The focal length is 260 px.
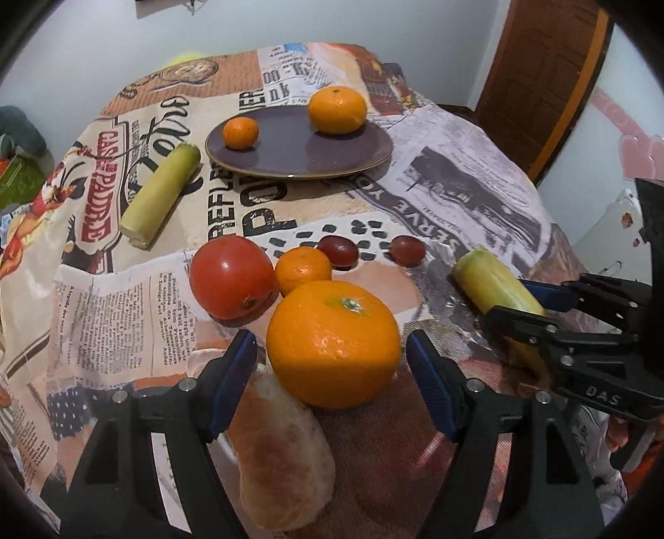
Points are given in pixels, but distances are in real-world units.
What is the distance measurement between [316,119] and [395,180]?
0.369 feet

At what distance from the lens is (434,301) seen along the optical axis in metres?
0.16

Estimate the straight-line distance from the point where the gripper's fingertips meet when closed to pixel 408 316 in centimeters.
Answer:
5.3

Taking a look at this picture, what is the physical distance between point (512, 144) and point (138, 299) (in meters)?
2.24

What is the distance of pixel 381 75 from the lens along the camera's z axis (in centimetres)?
39.9

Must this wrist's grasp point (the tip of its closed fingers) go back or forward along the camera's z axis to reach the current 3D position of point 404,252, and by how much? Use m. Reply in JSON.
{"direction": "forward", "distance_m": 0.038}

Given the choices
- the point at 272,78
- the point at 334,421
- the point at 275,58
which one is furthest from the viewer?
the point at 275,58

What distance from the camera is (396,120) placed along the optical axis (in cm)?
30.1

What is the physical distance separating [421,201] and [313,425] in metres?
0.20

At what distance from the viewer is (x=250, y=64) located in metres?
0.39

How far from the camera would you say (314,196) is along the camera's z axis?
203 millimetres

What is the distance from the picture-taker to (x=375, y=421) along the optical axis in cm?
11.1

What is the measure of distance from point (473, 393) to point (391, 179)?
209mm

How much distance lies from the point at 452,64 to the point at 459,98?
15.07 inches

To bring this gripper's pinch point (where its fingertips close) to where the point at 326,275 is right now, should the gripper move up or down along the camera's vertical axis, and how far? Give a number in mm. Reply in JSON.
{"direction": "up", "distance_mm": 30}

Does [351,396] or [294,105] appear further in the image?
[294,105]

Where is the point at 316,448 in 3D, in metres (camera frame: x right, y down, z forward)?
(-0.007, 0.079, 0.091)

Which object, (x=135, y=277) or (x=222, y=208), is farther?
(x=222, y=208)

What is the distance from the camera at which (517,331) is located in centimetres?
11.7

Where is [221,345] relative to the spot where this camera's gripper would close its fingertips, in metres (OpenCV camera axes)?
(-0.065, 0.011, 0.004)

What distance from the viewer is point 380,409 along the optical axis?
0.12 meters

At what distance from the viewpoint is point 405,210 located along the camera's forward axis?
0.21 m

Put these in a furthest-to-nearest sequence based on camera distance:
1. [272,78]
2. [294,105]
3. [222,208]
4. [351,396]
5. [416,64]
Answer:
1. [416,64]
2. [272,78]
3. [294,105]
4. [222,208]
5. [351,396]

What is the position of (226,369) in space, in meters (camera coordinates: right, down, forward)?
(-0.037, 0.036, 0.079)

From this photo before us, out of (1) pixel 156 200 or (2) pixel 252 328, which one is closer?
(2) pixel 252 328

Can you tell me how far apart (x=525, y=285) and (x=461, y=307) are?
54 mm

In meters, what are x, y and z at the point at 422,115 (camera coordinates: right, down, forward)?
(0.136, -0.230, 0.320)
